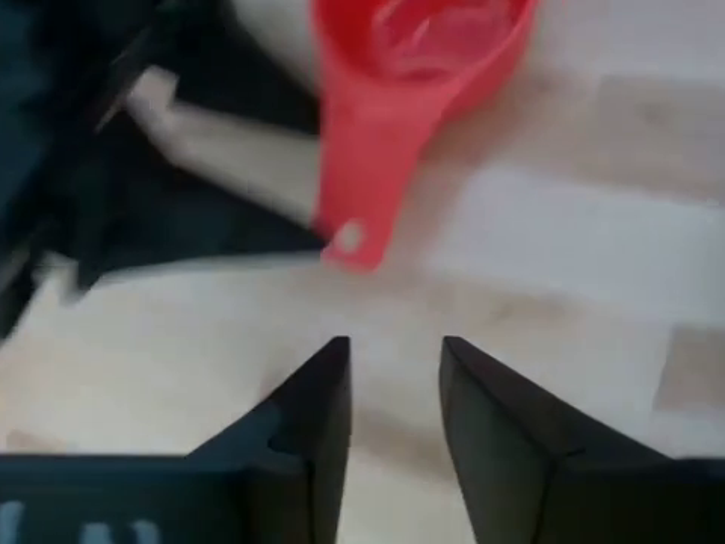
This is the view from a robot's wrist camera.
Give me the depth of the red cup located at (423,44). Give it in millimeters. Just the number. 206
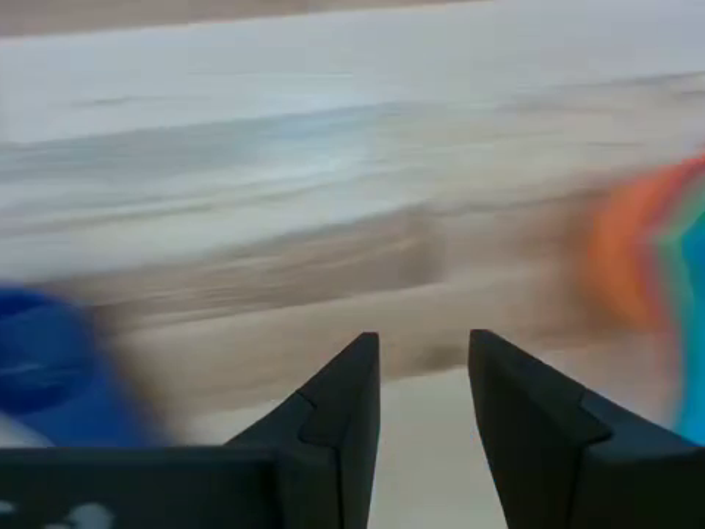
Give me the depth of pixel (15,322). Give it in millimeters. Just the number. 194
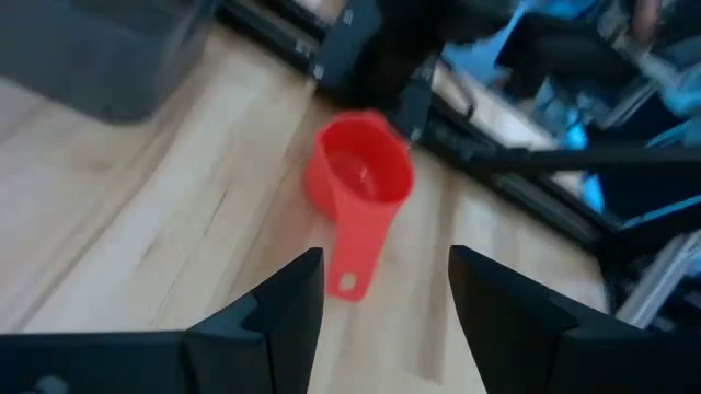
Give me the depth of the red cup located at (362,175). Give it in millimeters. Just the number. 303
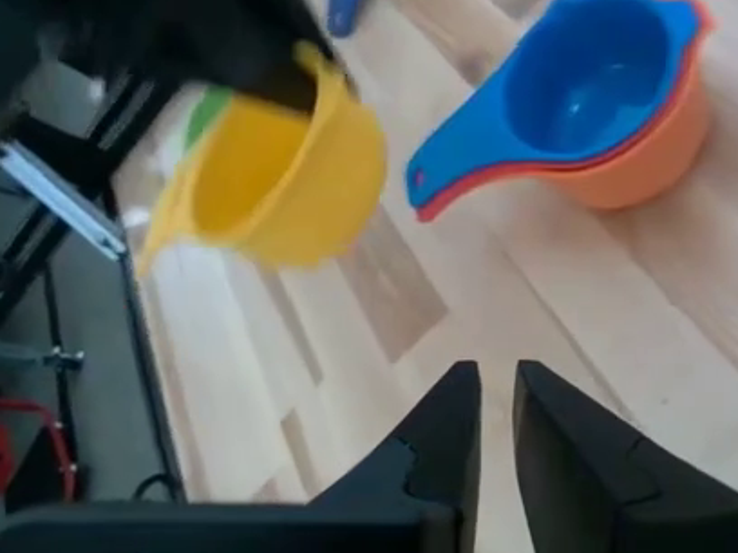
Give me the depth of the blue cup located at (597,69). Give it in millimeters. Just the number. 260
